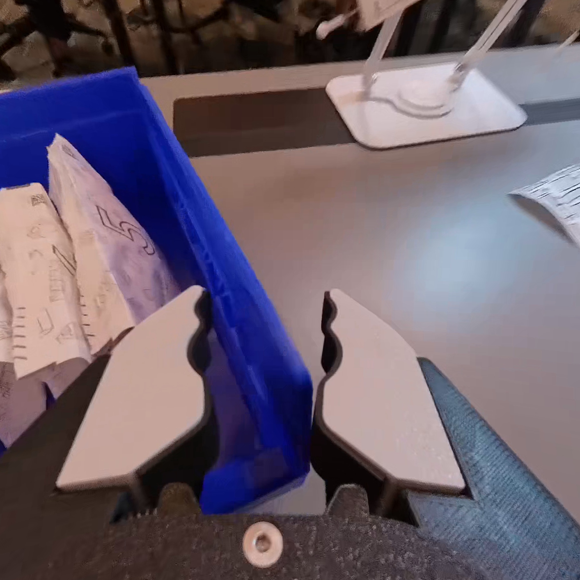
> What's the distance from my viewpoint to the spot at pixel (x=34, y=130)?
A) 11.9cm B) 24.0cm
B) 24.0cm
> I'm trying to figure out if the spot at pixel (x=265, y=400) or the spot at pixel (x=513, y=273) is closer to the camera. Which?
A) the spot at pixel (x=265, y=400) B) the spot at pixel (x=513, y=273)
A) the spot at pixel (x=265, y=400)
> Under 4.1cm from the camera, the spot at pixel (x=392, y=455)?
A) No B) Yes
A) No
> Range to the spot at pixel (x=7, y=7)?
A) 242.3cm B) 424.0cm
A) 242.3cm
